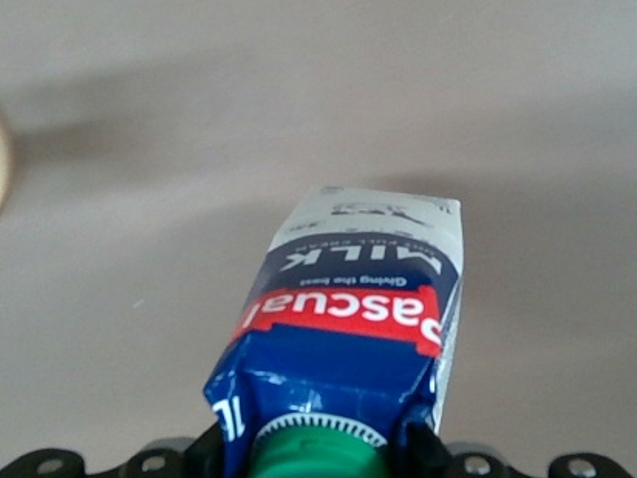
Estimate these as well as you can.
**As seen in the photo, which lies farther from the camera: the point at (56,464) or the milk at (351,297)?**
Comparing the milk at (351,297) and the point at (56,464), the more distant object is the milk at (351,297).

**Estimate the camera's range to the point at (101,215). [centimetres]**
The depth of the point at (101,215) is 40.9 cm.

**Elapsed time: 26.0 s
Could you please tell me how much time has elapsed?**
The elapsed time is 26.0 seconds.

**What's the distance to the point at (506,101) from the camera position? [centimetres]**
The distance from the camera to the point at (506,101) is 37.6 cm.

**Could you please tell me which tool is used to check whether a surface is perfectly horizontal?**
A spirit level

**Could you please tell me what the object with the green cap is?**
A carton of milk

**Please report the distance between the lens and the point at (557,119). [centimetres]**
The camera sees the point at (557,119) at a depth of 37.6 cm.

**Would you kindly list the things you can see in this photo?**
A milk carton, black gripper parts, a plain pale surface, and part of a tan object at the left edge

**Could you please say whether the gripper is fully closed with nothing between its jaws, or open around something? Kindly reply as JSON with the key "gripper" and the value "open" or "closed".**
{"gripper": "open"}

